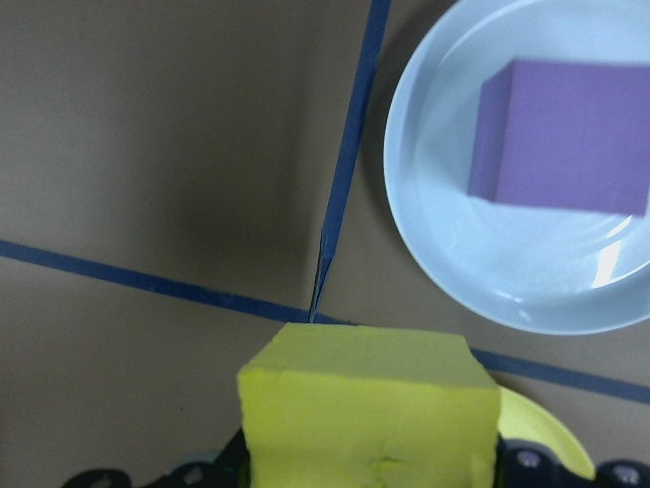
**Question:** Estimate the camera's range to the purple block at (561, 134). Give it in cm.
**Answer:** 18.8 cm

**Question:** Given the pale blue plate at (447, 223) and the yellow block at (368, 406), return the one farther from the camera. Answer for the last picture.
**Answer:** the pale blue plate

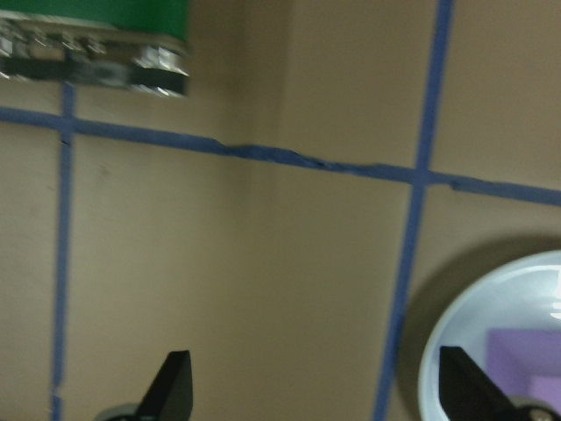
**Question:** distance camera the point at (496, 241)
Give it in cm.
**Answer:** 28.7 cm

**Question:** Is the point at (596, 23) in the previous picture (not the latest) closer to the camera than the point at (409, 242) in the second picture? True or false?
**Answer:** true

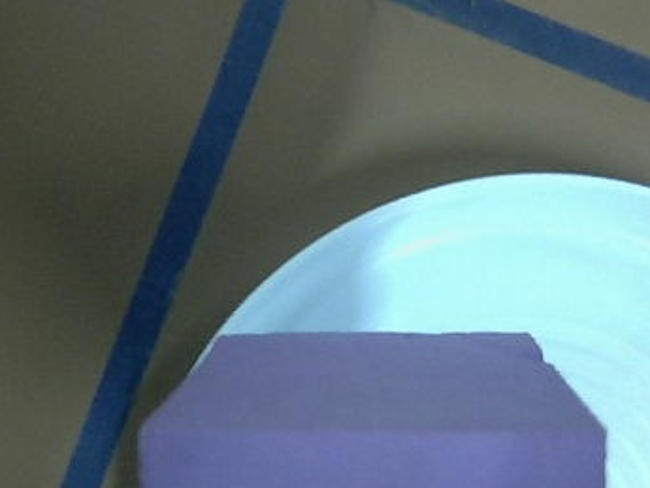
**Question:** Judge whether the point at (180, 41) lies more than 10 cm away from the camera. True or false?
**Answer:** true

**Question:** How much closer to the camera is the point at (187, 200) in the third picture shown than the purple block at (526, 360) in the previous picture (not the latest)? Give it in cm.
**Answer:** 5.9 cm

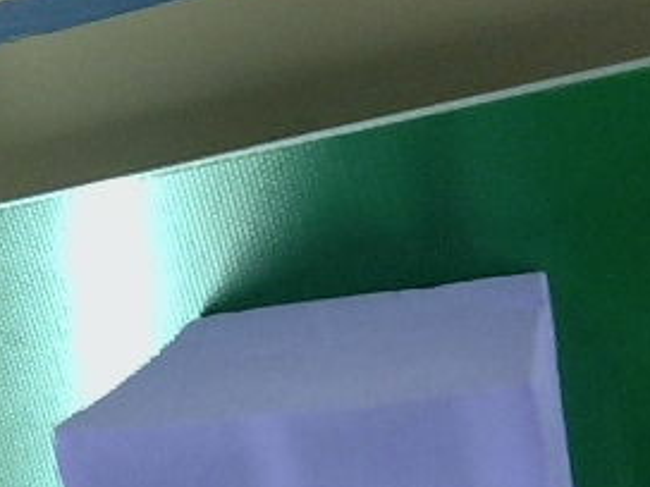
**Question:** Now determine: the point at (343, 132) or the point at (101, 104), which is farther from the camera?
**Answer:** the point at (101, 104)

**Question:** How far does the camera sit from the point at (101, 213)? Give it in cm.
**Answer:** 19.3 cm

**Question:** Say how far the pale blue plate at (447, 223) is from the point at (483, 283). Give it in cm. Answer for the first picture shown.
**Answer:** 3.9 cm

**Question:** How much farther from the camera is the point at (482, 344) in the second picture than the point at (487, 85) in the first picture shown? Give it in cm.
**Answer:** 6.4 cm

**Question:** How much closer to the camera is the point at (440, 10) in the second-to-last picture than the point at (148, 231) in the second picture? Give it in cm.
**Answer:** 7.1 cm

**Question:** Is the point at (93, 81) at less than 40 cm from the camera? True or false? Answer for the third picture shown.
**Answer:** true

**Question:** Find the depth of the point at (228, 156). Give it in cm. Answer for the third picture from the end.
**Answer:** 29.1 cm

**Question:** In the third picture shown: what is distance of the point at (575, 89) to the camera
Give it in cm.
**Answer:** 23.7 cm

